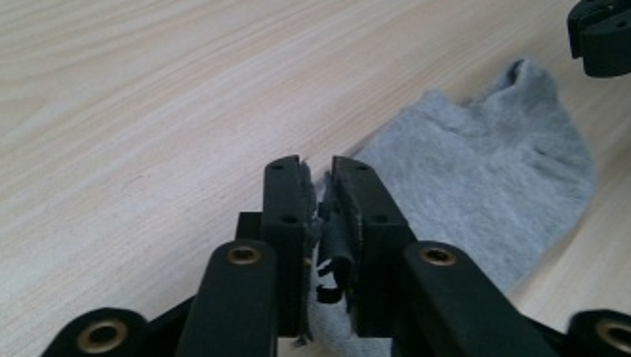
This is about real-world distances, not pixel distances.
Distance of the spot at <485, 144> relative to the spot at <563, 140>?
The 3D distance between the spot at <563, 140> and the spot at <485, 144> comes to 4 centimeters.
Distance of the spot at <40, 77> relative to the spot at <124, 335>?
The 3D distance between the spot at <124, 335> and the spot at <40, 77> comes to 17 centimeters.
Distance of the spot at <488, 88> relative to the spot at <79, 138>?
The 3D distance between the spot at <79, 138> and the spot at <488, 88> comes to 20 centimeters.
